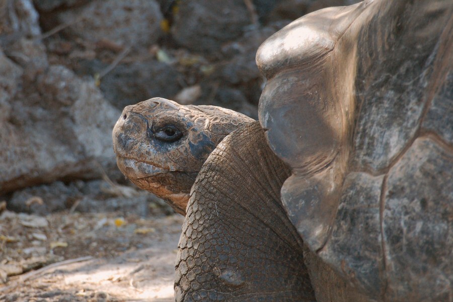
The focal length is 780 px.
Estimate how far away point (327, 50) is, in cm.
58.8
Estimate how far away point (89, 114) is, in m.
1.374
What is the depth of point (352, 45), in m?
0.561
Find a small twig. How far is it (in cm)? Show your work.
Pixel: (59, 28)
Endpoints: (36, 38), (82, 17)
Span in pixels = sqrt((82 - 36)^2 + (38 - 17)^2) = 51 px
Real span ≈ 10.0 cm
Depth = focal length * real span / span in pixels = 780 * 10.0 / 51 = 152.9 cm
